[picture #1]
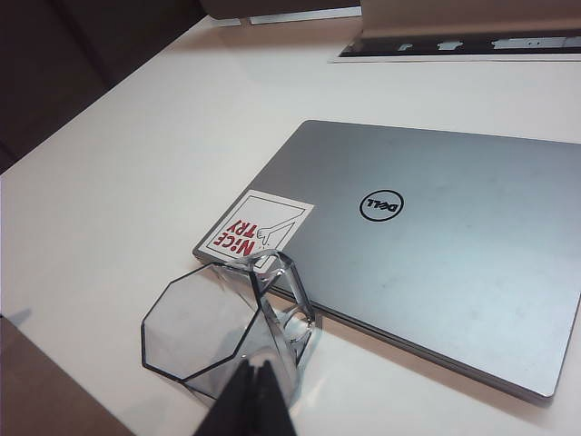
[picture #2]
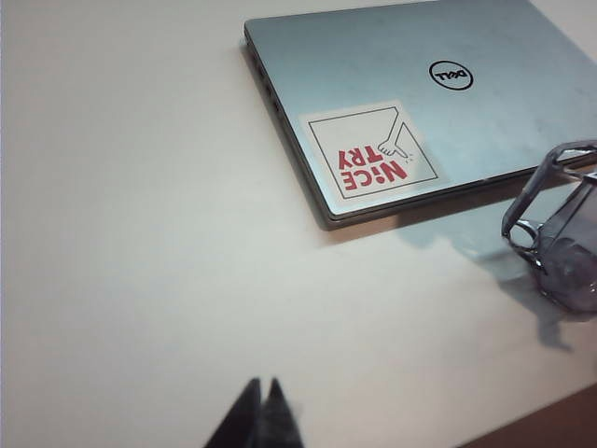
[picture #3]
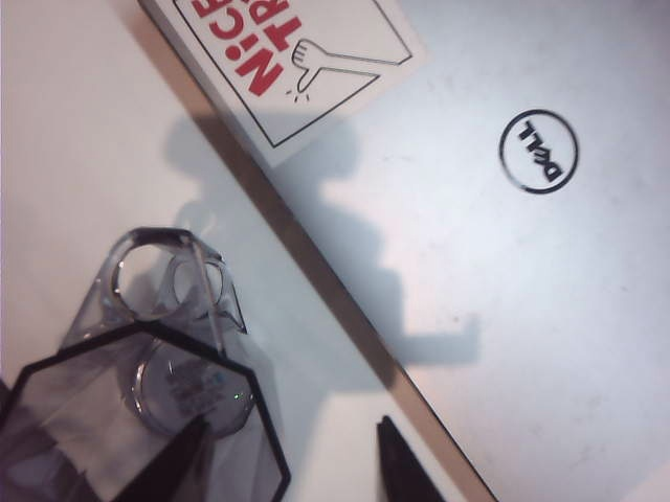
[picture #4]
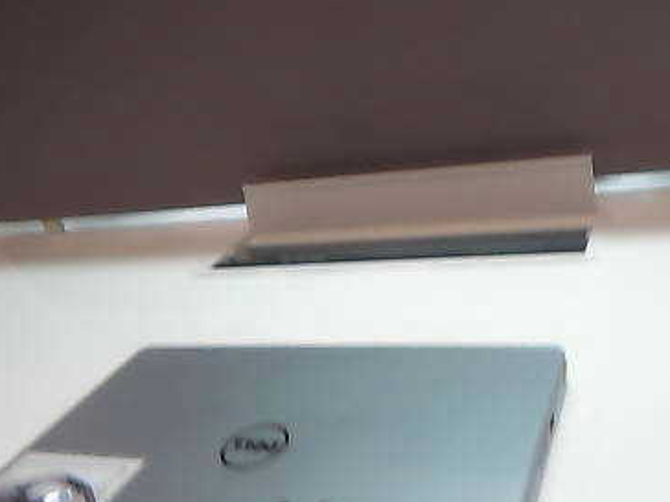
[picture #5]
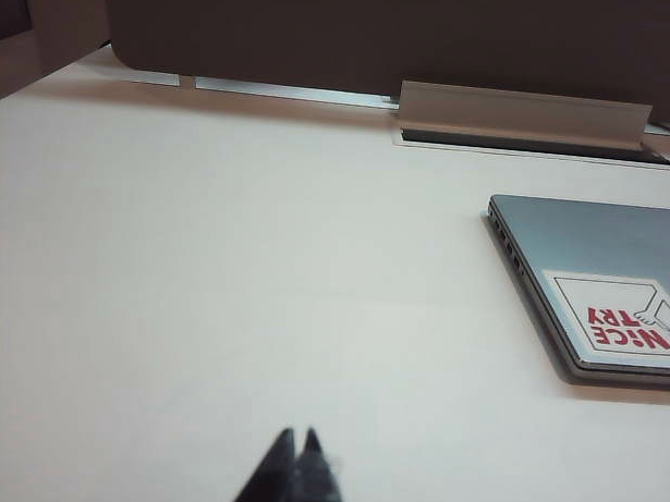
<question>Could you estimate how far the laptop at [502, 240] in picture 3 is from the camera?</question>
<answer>22.5 cm</answer>
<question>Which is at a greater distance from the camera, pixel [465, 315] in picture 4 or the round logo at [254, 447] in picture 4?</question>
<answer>pixel [465, 315] in picture 4</answer>
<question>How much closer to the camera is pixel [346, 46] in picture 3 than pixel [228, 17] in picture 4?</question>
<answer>62.9 cm</answer>
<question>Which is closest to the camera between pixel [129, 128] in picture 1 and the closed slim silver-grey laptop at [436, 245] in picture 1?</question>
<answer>the closed slim silver-grey laptop at [436, 245] in picture 1</answer>
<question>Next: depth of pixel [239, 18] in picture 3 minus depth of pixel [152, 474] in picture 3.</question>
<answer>13.2 cm</answer>
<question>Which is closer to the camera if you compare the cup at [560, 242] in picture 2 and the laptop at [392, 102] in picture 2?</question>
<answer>the cup</answer>
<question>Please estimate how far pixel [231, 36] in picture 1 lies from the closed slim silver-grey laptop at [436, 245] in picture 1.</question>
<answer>74.7 cm</answer>
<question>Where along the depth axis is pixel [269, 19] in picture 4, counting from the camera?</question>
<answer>82.9 cm</answer>
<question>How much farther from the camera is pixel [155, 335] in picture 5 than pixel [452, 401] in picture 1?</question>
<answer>4.7 cm</answer>
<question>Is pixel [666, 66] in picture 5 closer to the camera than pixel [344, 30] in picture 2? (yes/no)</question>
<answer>no</answer>
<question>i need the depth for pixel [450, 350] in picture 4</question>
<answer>54.1 cm</answer>
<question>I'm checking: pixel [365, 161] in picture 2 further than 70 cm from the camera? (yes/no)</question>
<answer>no</answer>
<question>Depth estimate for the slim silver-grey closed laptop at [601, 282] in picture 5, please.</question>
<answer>37.0 cm</answer>
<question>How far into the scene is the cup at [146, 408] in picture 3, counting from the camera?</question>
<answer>22.4 cm</answer>
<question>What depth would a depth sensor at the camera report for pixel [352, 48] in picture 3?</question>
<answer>21.7 cm</answer>
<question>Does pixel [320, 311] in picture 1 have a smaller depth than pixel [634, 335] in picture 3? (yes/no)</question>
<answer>no</answer>
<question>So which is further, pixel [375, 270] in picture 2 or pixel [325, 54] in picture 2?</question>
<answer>pixel [325, 54] in picture 2</answer>
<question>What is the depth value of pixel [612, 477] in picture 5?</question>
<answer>25.4 cm</answer>
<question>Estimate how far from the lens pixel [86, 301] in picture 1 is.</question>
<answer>45.4 cm</answer>
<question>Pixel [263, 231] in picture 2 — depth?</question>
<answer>29.6 cm</answer>
